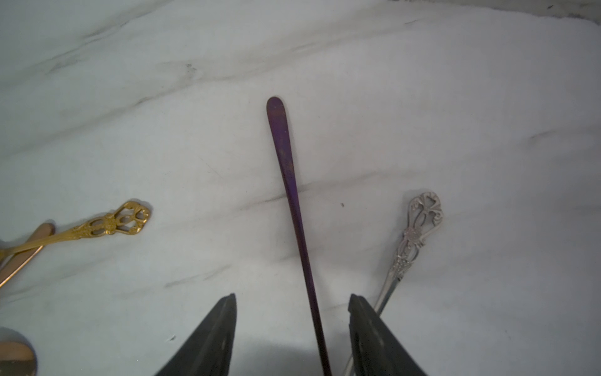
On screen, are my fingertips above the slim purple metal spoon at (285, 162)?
No.
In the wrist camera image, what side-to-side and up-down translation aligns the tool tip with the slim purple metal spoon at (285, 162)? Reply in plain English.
You point straight at the slim purple metal spoon at (285, 162) after moving 0.5cm to the left and 4.4cm up.
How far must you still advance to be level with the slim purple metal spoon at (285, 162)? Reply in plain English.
The remaining forward travel before the fingers are even with the slim purple metal spoon at (285, 162) is 5.7cm.
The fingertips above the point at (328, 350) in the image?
Yes.
